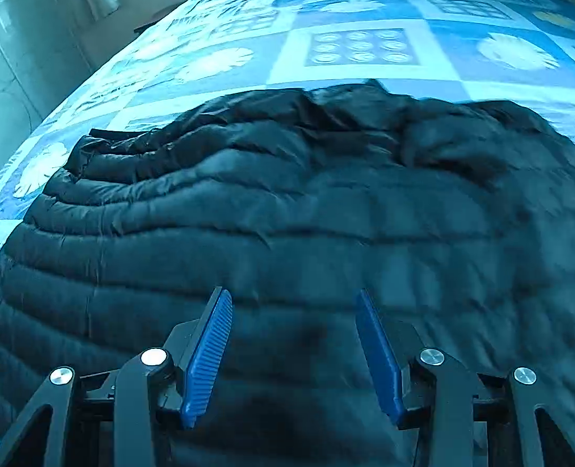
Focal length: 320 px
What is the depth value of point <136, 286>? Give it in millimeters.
Roughly 174 mm.
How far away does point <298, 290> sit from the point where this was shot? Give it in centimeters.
About 16.5 cm from the camera.
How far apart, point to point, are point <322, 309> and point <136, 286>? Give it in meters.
0.107 m
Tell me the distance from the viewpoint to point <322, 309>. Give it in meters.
The depth is 0.158 m.
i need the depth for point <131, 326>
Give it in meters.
Around 0.160 m.
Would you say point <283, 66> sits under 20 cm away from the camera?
No.
